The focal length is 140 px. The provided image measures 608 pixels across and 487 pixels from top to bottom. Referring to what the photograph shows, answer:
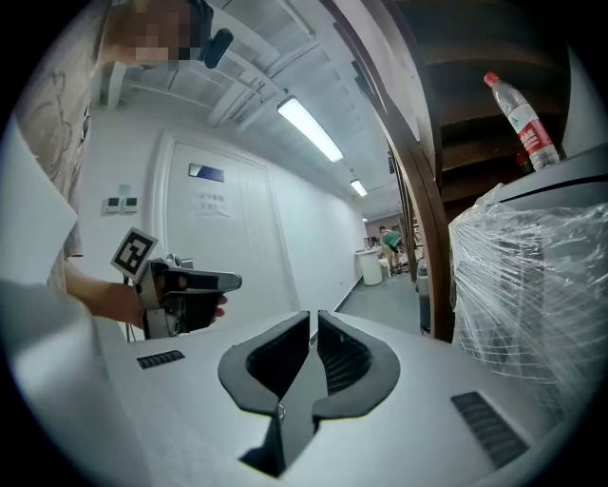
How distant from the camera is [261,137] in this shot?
4.898ft

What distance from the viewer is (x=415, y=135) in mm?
640

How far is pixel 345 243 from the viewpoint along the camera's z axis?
293.1 centimetres

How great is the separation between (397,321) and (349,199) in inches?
135.95

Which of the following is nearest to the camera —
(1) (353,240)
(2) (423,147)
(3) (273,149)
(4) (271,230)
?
(2) (423,147)

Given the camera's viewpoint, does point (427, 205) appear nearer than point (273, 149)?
Yes

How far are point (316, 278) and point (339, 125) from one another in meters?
2.053

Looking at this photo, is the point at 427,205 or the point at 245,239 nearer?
the point at 427,205

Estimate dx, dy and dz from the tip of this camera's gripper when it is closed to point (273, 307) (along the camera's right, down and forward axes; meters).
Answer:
(-0.302, 0.508, 1.038)

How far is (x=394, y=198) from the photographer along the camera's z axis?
382.0cm

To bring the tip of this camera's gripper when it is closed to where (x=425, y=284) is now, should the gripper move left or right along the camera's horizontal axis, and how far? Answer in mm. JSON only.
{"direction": "right", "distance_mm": 927}

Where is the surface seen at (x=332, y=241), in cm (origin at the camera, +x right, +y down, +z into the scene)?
(39.2, -1.9, 242.3)

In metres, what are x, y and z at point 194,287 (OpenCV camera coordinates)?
(-0.145, 0.057, 0.147)

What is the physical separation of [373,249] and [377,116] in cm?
255.7

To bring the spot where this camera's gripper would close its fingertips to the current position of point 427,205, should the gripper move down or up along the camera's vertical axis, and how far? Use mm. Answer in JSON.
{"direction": "up", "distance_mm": 256}

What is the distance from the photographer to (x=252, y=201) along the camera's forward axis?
1210 millimetres

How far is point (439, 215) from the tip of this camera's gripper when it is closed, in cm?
91.0

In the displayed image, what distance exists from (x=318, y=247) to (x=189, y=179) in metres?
1.634

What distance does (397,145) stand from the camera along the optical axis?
70.0 centimetres

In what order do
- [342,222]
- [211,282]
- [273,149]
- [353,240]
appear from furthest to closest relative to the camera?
[353,240] → [342,222] → [273,149] → [211,282]

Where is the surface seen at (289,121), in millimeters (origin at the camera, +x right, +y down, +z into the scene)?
(-185, -1127, 1093)

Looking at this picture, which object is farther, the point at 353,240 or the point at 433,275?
the point at 353,240

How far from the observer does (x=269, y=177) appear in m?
1.458

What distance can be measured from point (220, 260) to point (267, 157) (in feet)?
4.232

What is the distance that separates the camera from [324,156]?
2.248 meters

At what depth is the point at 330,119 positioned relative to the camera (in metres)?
1.463

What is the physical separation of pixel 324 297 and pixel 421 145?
1846mm
